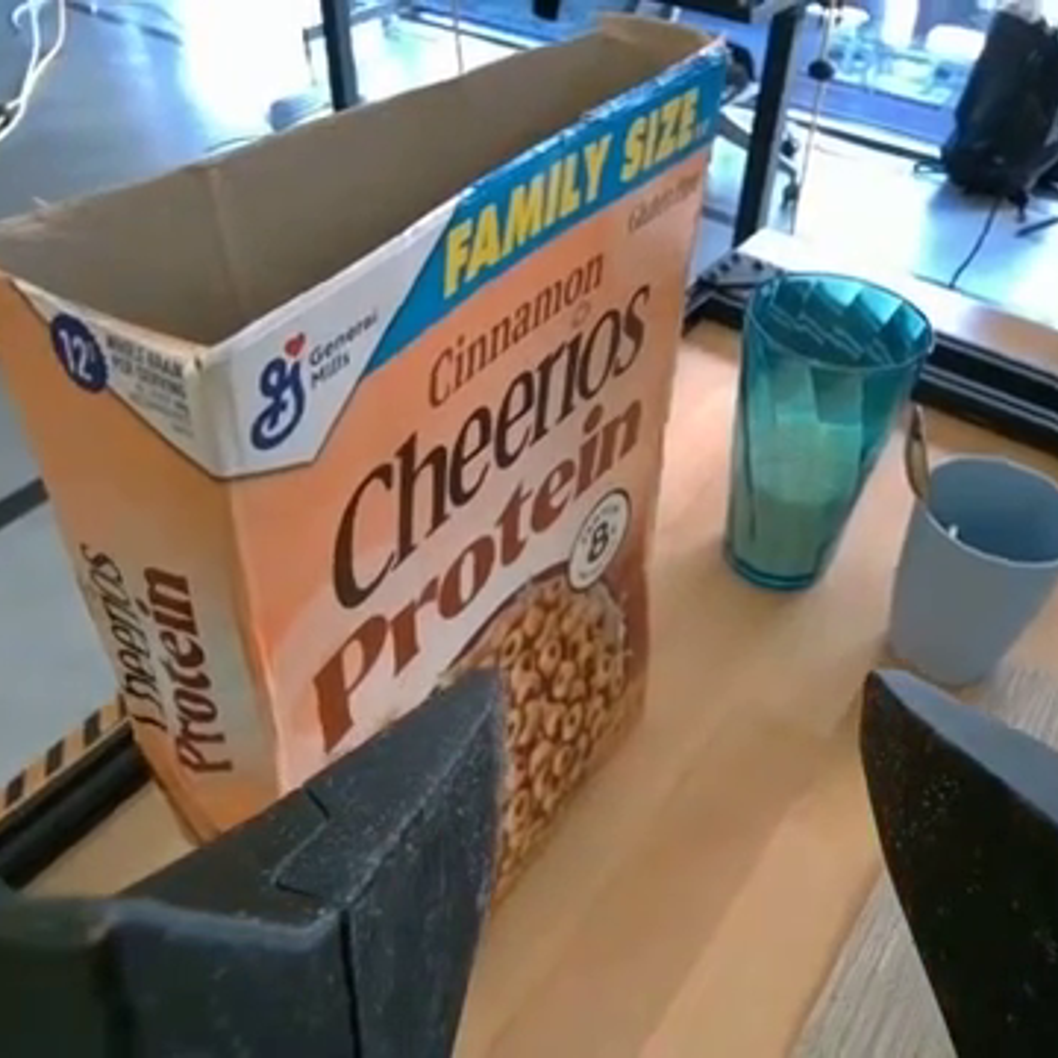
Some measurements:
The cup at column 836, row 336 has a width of 3 in.
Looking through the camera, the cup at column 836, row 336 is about 19 in away.
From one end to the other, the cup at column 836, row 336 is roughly 7 in.
